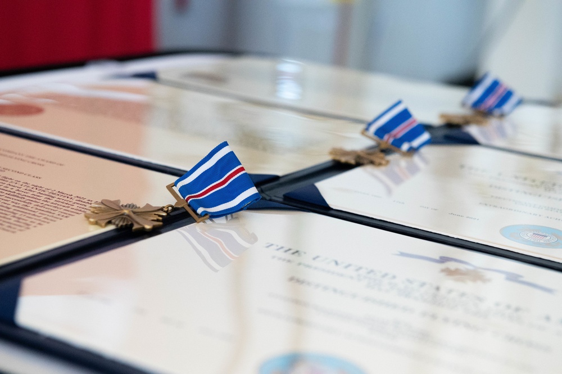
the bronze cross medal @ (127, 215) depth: 447 mm
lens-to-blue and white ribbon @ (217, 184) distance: 474 mm
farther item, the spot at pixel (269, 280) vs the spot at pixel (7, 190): The spot at pixel (7, 190)
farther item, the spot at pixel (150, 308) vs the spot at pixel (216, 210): The spot at pixel (216, 210)
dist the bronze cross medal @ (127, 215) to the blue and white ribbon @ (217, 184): 49 mm
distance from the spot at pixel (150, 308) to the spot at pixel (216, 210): 103 mm
